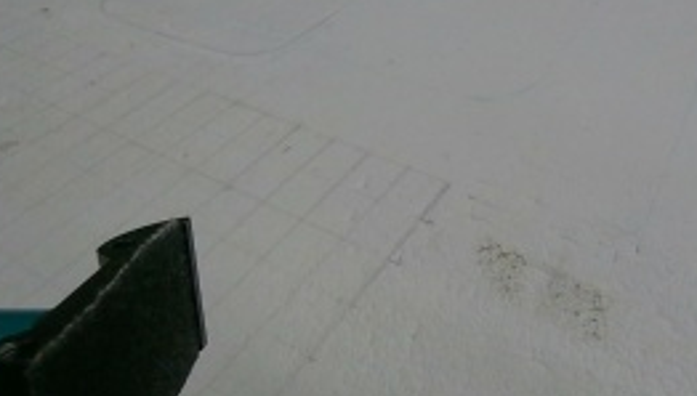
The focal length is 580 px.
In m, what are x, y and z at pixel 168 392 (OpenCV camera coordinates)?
(-0.026, 0.028, 0.085)

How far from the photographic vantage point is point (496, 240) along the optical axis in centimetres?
21.0

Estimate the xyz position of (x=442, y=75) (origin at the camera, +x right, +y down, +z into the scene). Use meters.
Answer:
(0.049, -0.063, 0.297)

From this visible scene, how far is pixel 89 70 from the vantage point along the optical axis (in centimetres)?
32.1

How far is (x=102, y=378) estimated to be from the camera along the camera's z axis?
0.069m

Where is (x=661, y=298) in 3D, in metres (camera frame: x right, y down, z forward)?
(0.106, 0.034, 0.186)

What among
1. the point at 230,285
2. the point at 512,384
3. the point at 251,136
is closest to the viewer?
the point at 512,384

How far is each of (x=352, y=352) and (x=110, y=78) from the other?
0.698ft

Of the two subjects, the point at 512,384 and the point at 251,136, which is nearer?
the point at 512,384

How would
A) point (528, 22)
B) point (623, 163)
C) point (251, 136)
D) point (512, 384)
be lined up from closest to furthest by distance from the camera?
point (512, 384)
point (623, 163)
point (251, 136)
point (528, 22)

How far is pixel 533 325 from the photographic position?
0.182m

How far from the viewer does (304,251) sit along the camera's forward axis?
213mm

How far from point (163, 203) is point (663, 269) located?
0.191 metres

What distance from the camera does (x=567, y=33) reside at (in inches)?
12.72

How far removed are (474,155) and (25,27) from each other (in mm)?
283

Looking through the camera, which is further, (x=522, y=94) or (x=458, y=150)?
(x=522, y=94)

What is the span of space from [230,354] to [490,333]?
83 mm

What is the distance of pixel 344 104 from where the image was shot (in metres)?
0.282

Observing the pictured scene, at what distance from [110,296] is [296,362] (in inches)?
4.55

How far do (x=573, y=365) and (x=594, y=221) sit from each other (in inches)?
2.59

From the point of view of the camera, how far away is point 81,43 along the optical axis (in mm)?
343

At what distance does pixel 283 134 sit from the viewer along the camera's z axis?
26.7cm

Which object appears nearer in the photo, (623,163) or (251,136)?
(623,163)
